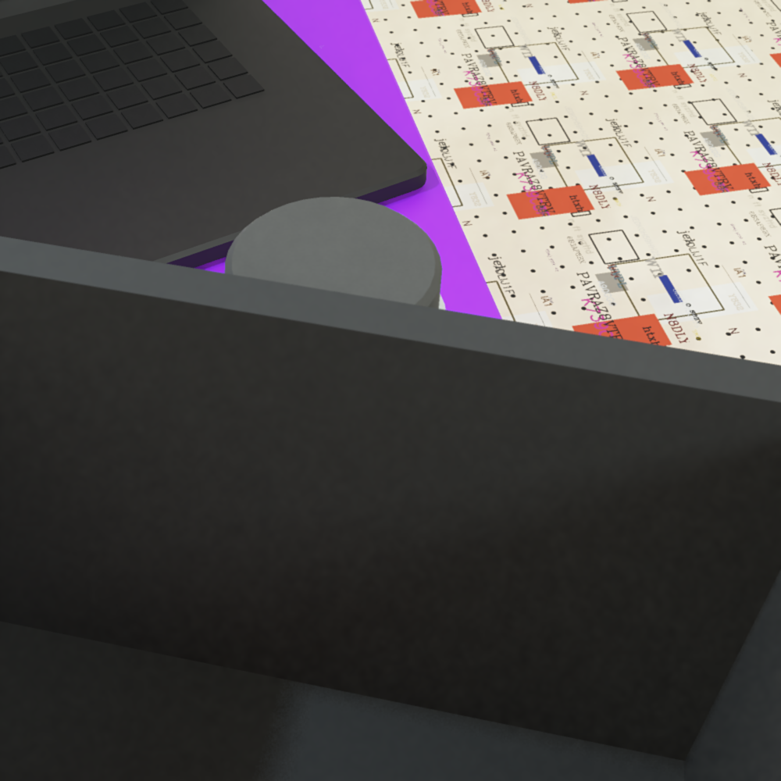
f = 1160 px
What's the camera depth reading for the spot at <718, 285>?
1.473 m
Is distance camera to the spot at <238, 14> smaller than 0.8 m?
yes
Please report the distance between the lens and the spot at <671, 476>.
0.273 m
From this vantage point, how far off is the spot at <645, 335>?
1.407 m
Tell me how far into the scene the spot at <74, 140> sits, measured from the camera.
0.568 m
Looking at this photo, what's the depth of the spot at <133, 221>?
0.530 m
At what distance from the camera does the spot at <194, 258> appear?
0.522 m
